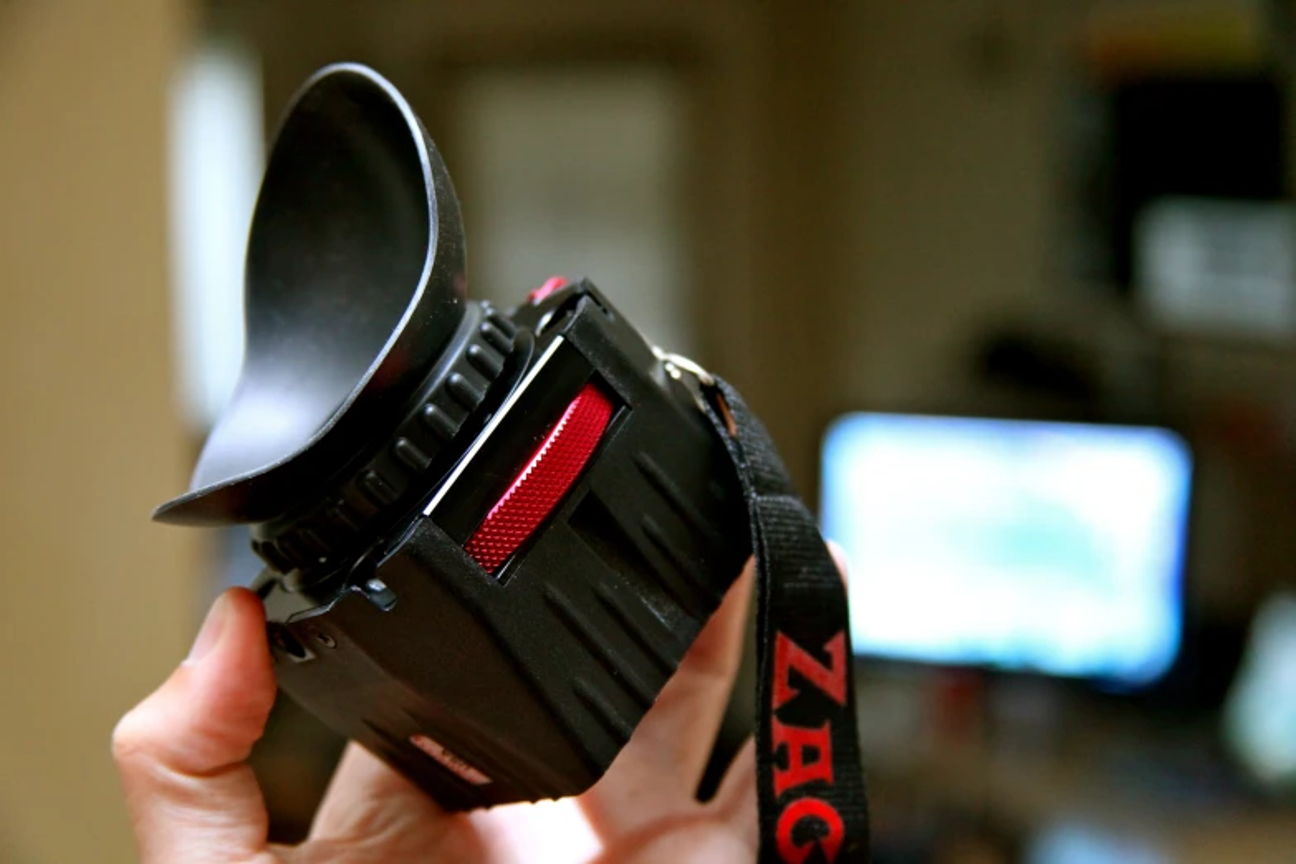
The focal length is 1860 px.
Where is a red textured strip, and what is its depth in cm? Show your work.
Pixel: (542, 480)
Edge pixels: (480, 563), (604, 396)
Apparent size = √((604 - 480)² + (563 - 396)²) = 208 px
Actual size ≈ 3.7 cm
Depth = focal length × actual size / apparent size = 1860 × 3.7 / 208 = 33.1 cm
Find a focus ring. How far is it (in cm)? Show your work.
Pixel: (398, 452)
Edge pixels: (288, 571), (513, 326)
Apparent size = √((513 - 288)² + (571 - 326)²) = 333 px
Actual size ≈ 5.9 cm
Depth = focal length × actual size / apparent size = 1860 × 5.9 / 333 = 33.0 cm
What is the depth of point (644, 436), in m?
0.35
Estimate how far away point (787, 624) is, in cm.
36.5
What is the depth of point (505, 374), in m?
0.34
